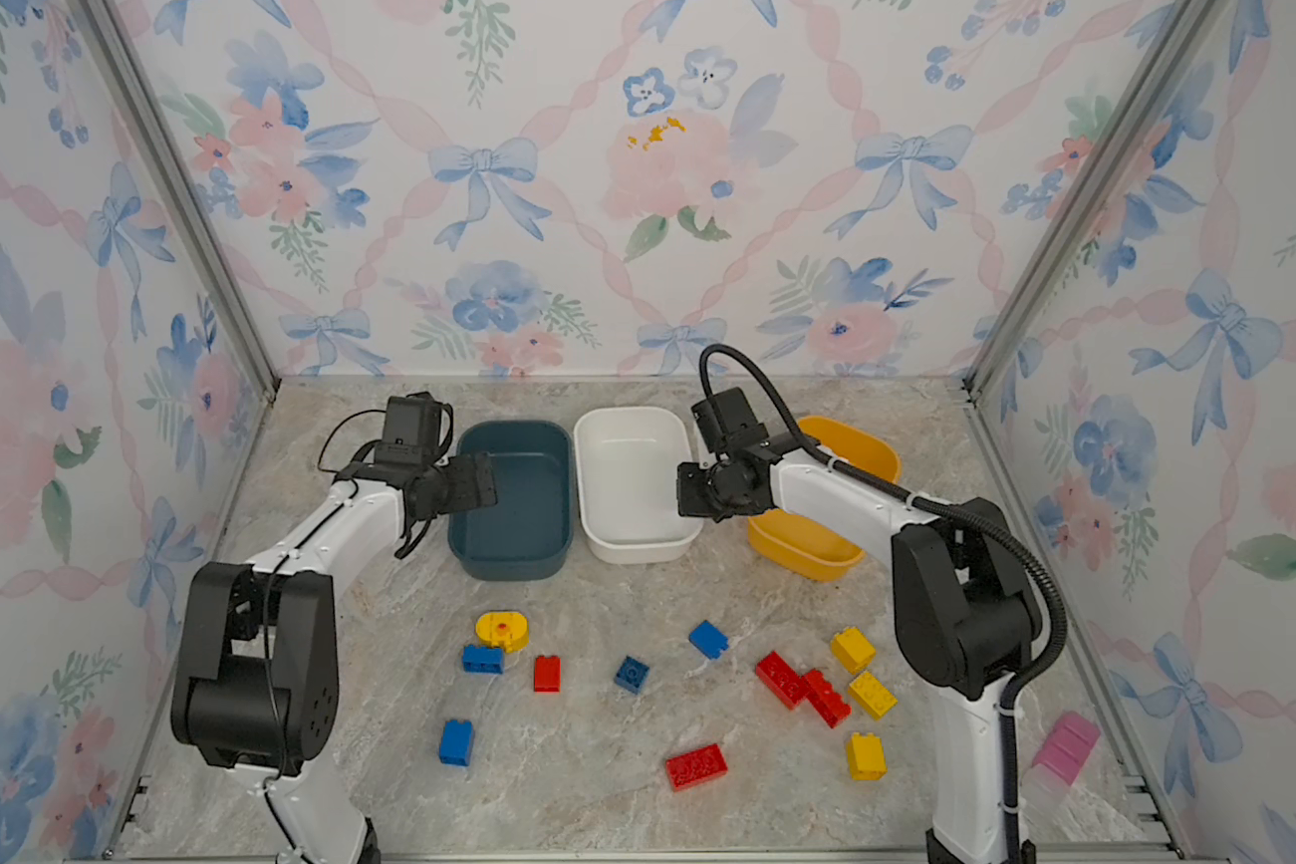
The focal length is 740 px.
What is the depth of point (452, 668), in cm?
92.0
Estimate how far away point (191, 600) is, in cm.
49.9
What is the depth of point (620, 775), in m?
0.843
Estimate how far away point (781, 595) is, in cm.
98.9
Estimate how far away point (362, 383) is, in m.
1.233
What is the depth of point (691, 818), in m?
0.815
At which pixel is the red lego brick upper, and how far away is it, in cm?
(771, 671), 90.2 cm
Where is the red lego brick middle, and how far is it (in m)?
(819, 694), 0.870 m
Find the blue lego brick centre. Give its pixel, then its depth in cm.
(710, 641), 94.4 cm
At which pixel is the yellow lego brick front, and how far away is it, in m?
(867, 752), 0.834 m
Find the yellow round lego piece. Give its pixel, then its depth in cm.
(509, 631), 92.1 cm
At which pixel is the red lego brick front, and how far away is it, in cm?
(697, 766), 83.3 cm
